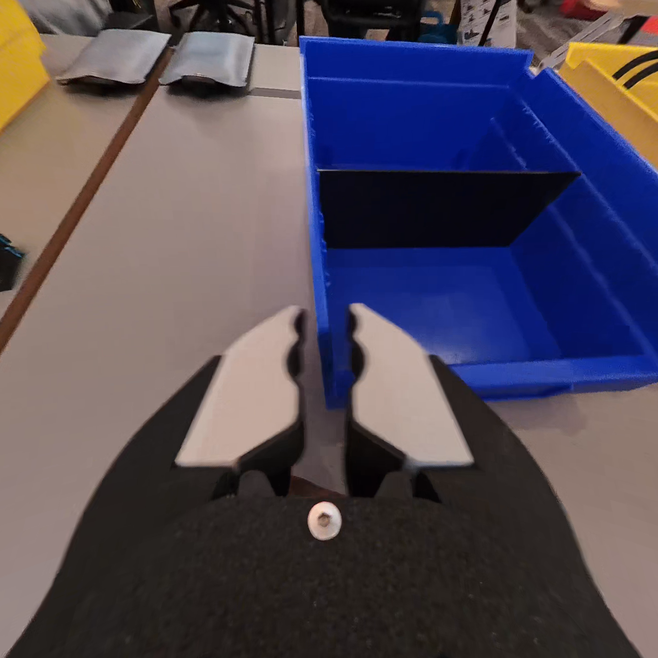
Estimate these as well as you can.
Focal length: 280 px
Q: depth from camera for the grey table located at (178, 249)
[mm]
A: The grey table located at (178, 249) sits about 248 mm away.
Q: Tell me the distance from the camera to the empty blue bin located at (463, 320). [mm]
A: Somewhere near 227 mm.
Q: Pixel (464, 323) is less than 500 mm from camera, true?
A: yes
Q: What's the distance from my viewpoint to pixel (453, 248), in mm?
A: About 264 mm.
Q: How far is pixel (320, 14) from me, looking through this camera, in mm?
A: Roughly 2408 mm from the viewpoint.
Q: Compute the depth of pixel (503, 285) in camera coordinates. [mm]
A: It's about 246 mm away.
